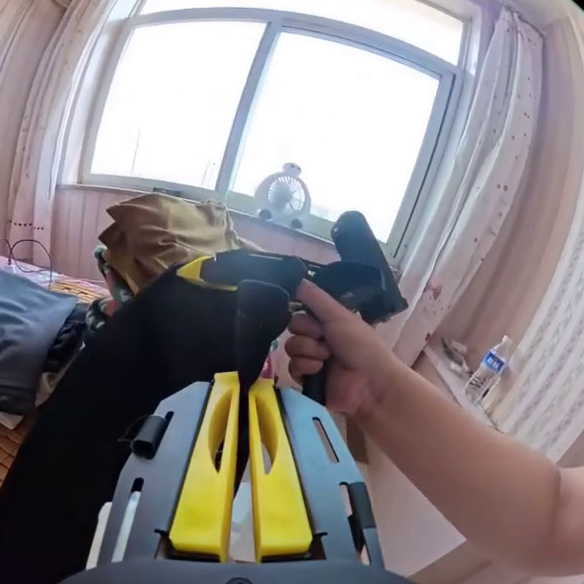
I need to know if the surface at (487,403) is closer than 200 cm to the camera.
Yes.
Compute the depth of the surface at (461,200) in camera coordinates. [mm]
1395
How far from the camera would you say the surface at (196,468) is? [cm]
6.4
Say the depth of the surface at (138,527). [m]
0.043
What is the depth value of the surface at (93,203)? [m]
1.607
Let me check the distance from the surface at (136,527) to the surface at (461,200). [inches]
69.4
